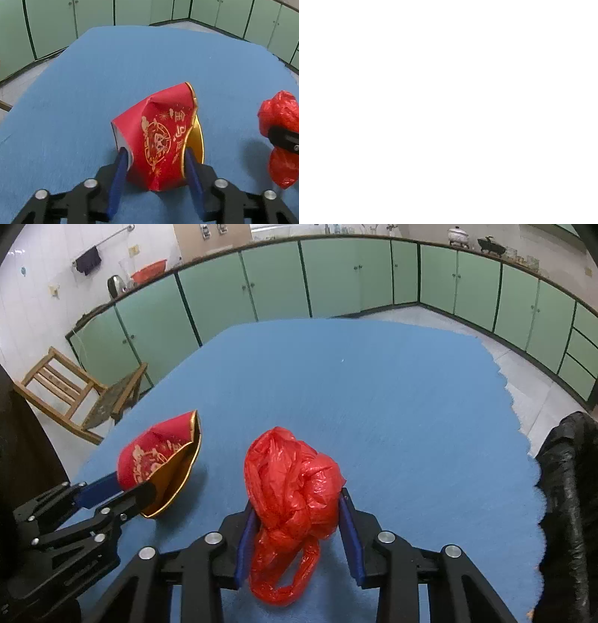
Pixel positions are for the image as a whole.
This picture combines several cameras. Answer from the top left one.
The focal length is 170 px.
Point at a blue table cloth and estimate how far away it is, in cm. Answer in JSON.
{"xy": [127, 67], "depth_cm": 27.6}
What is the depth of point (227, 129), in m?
0.195
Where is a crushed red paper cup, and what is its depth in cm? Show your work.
Position in the image: (160, 134)
Opposite edges: (148, 96), (177, 187)
Apparent span = sqrt((177 - 148)^2 + (187 - 96)^2) = 96 px
True span: about 7.3 cm
Depth = focal length * true span / apparent span = 170 * 7.3 / 96 = 12.9 cm
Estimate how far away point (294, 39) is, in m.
1.404
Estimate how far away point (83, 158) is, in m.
0.155
